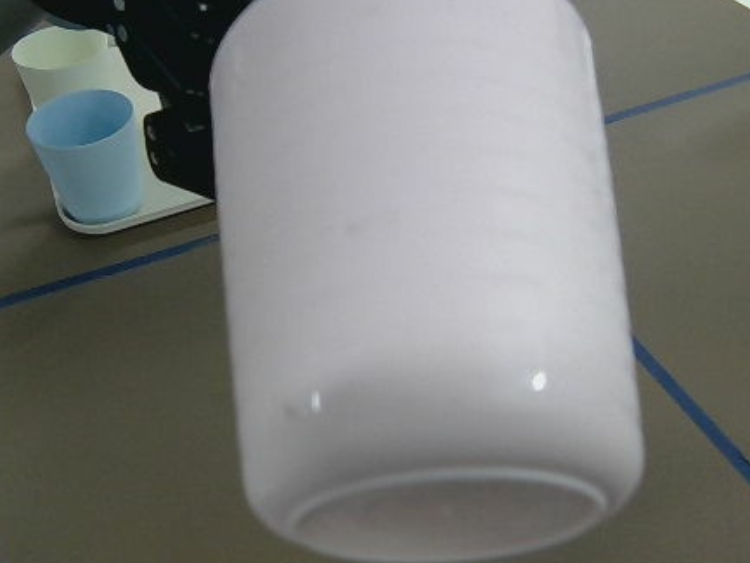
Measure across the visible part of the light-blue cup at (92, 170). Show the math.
True size ≈ 10.3 cm
Edge pixels: (72, 92), (106, 221)
Size in pixels = sqrt((106 - 72)^2 + (221 - 92)^2) = 133 px
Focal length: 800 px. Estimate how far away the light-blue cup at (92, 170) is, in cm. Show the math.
Distance = focal length * true size / size in pixels = 800 * 10.3 / 133 = 62.0 cm
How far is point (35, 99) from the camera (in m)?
0.689
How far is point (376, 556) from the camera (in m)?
0.160
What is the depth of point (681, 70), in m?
0.761
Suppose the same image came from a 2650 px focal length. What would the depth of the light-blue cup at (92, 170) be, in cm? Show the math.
Distance = focal length * true size / size in pixels = 2650 * 10.3 / 133 = 205.2 cm
